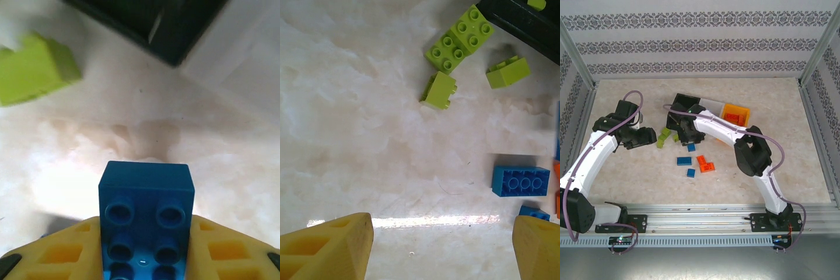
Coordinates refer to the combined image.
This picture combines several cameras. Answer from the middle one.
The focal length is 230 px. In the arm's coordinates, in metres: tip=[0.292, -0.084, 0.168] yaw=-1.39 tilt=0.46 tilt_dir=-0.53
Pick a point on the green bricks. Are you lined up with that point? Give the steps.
Green bricks: at (460, 38)
Spot straight below the gripper: (397, 158)
Offset right in the picture: about 0.055 m
Offset up in the picture: about 0.117 m
Picture right, in the arm's axes = (cos(yaw), sin(yaw)) = (cos(-1.39), sin(-1.39)) = (0.180, -0.984)
Picture up, in the arm's axes = (-sin(yaw), cos(yaw)) = (0.984, 0.180)
Move = offset right * picture right + offset up * picture up = 0.055 * (0.180, -0.984) + 0.117 * (0.984, 0.180) = (0.125, -0.033) m
New position = tip + move = (0.292, -0.084) + (0.125, -0.033) = (0.417, -0.117) m
Length of the move = sqrt(0.125^2 + (-0.033)^2) = 0.129 m
Lined up (within 0.02 m)? 0.129 >= 0.02, so no
